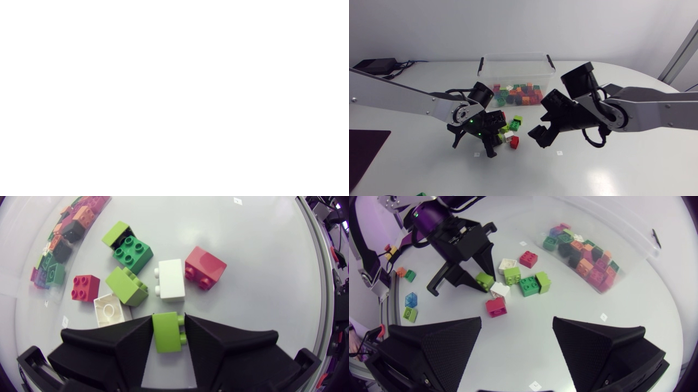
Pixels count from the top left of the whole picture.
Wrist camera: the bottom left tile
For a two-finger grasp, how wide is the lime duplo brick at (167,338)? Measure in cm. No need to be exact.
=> 2
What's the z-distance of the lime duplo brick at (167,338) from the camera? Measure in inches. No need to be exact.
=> 3
